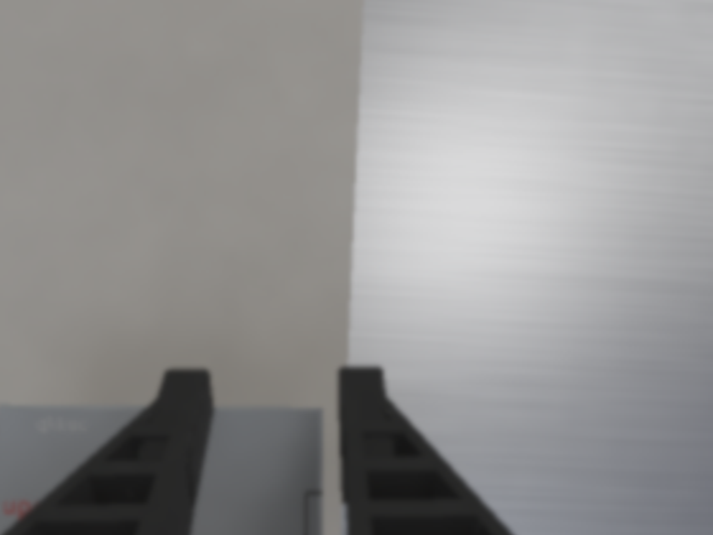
I need to point straight at the box at [235, 518]. How much left/right, how much up/down? Measure in m. A rough figure will do. -> left: 0.01 m; down: 0.02 m
What about the spot at [423, 263], within 0.041 m of the jaw tips? -> no
Alignment to the spot at [80, 19], two components please: lateral and vertical. Measure in m. A rough figure will do. -> left: 0.07 m; up: 0.05 m
